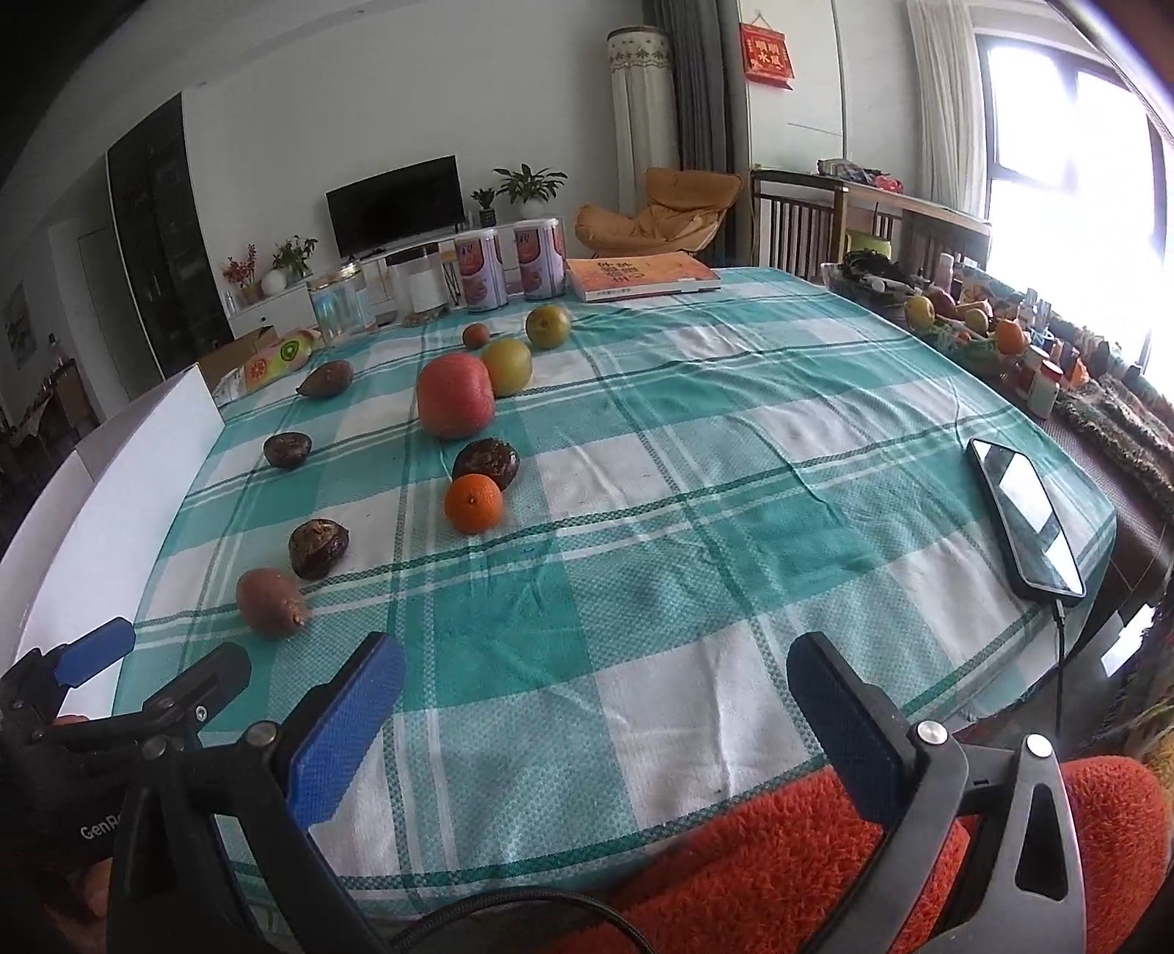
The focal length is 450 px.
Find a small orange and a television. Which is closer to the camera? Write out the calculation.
Small orange: at (475, 505), depth ≈ 25.4 cm
Television: at (413, 200), depth ≈ 220.3 cm
Depths: 25.4 < 220.3
Closer: small orange
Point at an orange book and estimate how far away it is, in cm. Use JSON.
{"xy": [596, 279], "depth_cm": 58.6}
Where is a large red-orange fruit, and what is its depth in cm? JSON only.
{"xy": [454, 392], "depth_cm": 31.0}
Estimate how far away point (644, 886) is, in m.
0.122
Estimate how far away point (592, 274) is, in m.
0.604
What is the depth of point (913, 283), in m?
0.714
